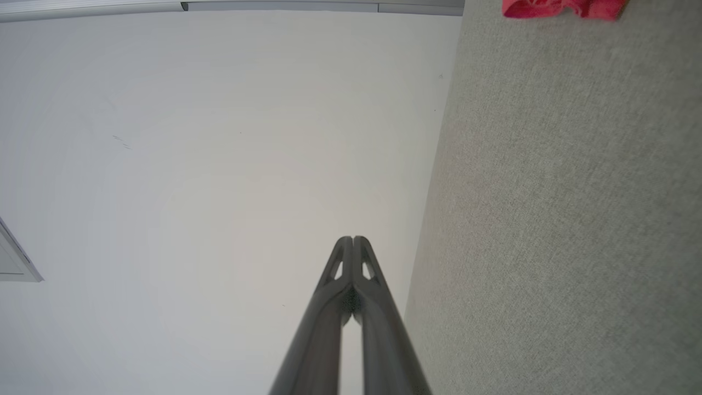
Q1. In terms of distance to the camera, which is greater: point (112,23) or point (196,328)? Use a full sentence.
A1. Between point (112,23) and point (196,328), the more distant from the lens is point (196,328).

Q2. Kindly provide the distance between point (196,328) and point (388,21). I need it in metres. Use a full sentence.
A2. Going straight from point (196,328) to point (388,21) covers 0.876 meters.

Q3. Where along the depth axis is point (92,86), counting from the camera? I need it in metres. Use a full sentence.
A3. The distance between the lens and point (92,86) is 0.534 meters.

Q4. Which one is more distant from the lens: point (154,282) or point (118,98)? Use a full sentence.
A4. Given point (154,282) and point (118,98), the farther one from the lens is point (154,282).

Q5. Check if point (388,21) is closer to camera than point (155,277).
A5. yes

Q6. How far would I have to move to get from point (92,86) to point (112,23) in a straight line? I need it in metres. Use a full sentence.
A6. Point (92,86) and point (112,23) are 0.132 meters apart.

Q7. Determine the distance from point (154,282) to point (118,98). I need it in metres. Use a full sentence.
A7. The estimated distance from point (118,98) to point (154,282) is 0.441 meters.

